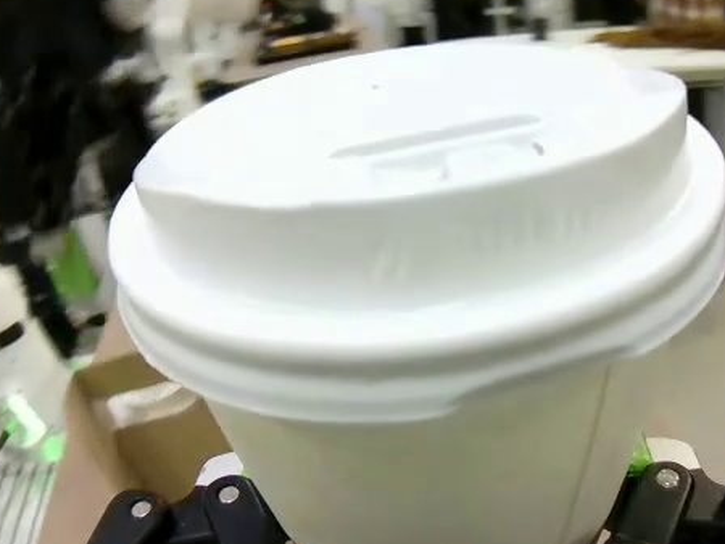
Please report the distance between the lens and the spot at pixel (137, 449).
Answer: about 35.1 cm
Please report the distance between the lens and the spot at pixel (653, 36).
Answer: about 168.7 cm
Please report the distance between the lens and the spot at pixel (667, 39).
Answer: about 166.4 cm
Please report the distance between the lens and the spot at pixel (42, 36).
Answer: about 23.7 cm
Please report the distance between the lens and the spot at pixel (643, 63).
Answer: about 151.1 cm
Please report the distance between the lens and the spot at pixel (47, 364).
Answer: about 77.0 cm
